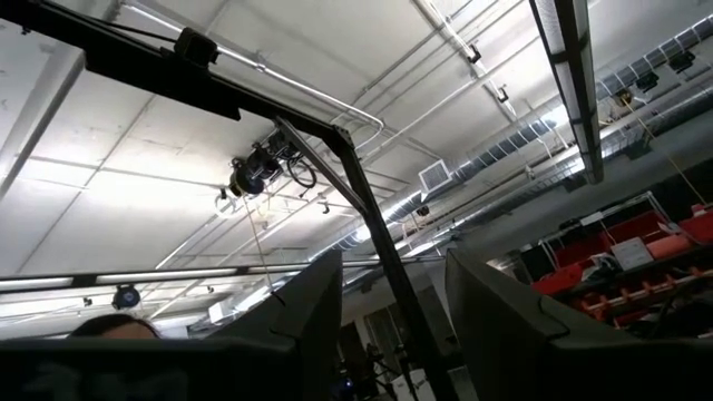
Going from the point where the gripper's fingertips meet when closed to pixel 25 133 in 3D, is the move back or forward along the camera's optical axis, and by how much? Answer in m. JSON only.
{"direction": "forward", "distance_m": 1.541}

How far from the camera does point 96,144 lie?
7.656 ft

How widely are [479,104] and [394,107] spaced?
105.5cm

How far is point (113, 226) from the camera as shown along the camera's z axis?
3109 mm

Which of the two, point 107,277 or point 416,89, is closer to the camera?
point 107,277

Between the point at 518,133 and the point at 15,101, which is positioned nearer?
the point at 15,101

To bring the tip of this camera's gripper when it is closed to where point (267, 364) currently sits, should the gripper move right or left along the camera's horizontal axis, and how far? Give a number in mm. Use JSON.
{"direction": "left", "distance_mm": 22}

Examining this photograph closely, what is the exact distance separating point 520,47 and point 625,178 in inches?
103.08

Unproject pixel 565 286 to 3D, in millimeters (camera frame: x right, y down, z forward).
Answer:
(1362, 554, 2328)

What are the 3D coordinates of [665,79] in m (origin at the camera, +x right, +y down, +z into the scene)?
(3.294, -1.314, 3.783)

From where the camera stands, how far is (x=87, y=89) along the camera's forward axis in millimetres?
2003

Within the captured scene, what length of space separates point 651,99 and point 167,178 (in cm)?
491.7

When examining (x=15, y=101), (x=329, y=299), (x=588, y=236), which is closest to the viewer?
(x=329, y=299)

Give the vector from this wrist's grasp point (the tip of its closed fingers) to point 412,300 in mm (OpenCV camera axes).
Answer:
(109, 195, 672)

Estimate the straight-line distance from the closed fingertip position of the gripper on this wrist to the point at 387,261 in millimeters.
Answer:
717

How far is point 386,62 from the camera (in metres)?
2.663

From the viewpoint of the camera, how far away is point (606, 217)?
3989 mm

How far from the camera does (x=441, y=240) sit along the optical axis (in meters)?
5.466

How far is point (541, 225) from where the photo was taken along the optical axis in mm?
4917

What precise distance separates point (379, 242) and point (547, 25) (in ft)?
5.103

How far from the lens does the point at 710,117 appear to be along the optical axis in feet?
13.524

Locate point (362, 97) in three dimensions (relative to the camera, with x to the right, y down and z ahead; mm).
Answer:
(39, -850, 2897)

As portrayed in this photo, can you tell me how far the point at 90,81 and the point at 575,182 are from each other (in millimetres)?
5277

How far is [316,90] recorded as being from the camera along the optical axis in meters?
2.520

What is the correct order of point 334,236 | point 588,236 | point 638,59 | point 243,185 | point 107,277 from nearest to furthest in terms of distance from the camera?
1. point 107,277
2. point 243,185
3. point 638,59
4. point 588,236
5. point 334,236

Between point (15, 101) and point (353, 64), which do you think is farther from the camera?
point (353, 64)

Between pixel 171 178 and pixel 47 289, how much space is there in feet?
3.629
